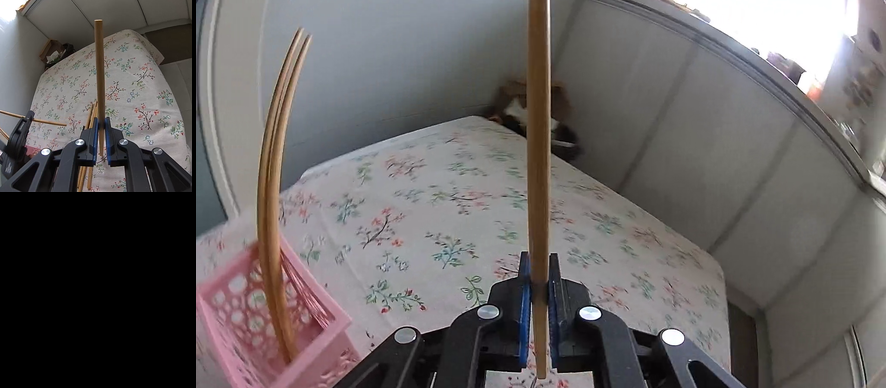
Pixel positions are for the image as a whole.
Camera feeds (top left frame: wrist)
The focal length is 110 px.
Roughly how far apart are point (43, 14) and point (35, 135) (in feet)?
2.850

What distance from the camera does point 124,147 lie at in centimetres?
7.0

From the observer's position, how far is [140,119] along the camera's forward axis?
0.215 meters

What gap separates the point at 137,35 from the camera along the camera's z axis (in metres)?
0.381

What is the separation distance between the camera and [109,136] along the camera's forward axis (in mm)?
85

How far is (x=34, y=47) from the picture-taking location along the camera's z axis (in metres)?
0.712

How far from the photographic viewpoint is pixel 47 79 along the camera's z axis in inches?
21.60

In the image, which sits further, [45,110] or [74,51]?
[74,51]

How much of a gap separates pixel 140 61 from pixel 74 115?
0.825 feet

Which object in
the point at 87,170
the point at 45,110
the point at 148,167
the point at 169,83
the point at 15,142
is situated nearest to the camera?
the point at 148,167

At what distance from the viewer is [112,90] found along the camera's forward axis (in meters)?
0.290

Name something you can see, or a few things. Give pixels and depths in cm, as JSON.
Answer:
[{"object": "floral cloth", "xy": [139, 90], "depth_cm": 24.5}]

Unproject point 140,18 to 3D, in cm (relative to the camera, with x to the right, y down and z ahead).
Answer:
(32.5, -58.2, 62.2)

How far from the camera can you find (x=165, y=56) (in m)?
0.578

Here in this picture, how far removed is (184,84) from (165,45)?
33.9 centimetres

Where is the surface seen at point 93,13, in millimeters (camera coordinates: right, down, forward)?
(-26, -601, 634)

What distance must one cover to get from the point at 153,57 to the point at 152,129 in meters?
0.400

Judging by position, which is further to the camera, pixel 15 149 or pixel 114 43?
pixel 114 43
